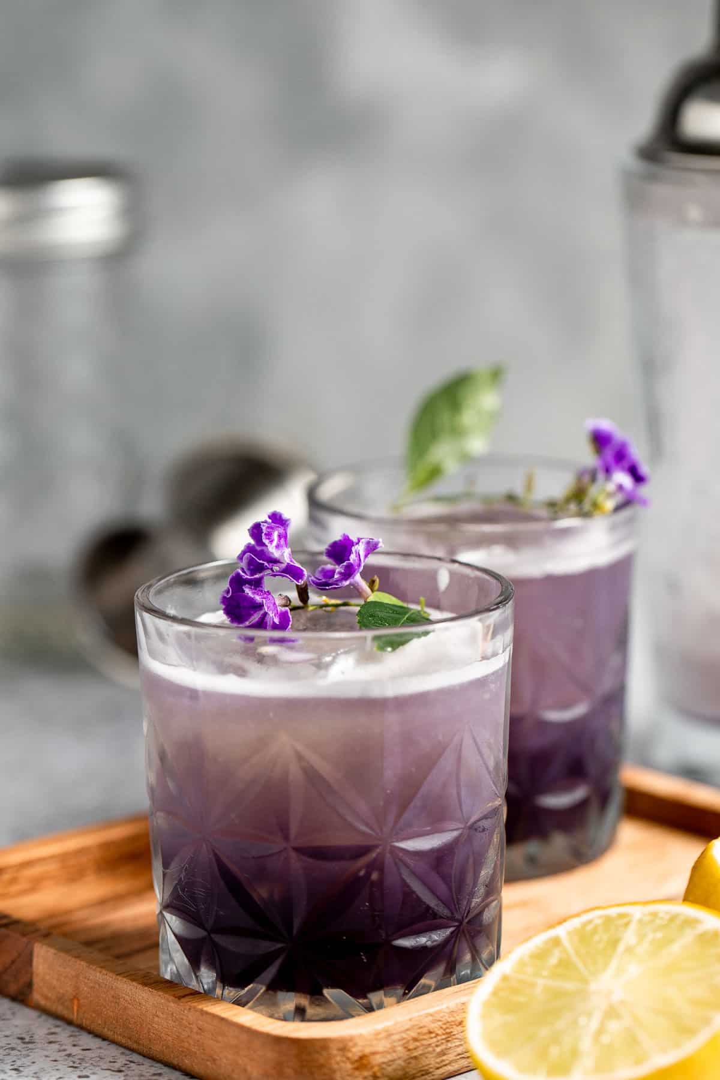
Tell me if the small green leaf near (452, 426) is wider than 50 mm. True or false?
Answer: False.
Along whichever side is longest, how long is the glass rim near (359, 633)?
Answer: Around 79 mm.
Report the depth value at the glass rim near (359, 633).
Answer: Around 480 mm.
Distance from camera: which is greater, the white foam layer near (341, 669) or the purple flower garnish near (617, 459)?
Answer: The purple flower garnish.
please estimate depth for the blurred metal utensil near (179, 538)
Answer: Around 807 mm.
How much does the purple flower garnish near (617, 459) measure along its longest side?
Answer: Around 24 mm.
What's the range from the camera to the small green leaf near (452, 426)?
Answer: Around 625 mm.
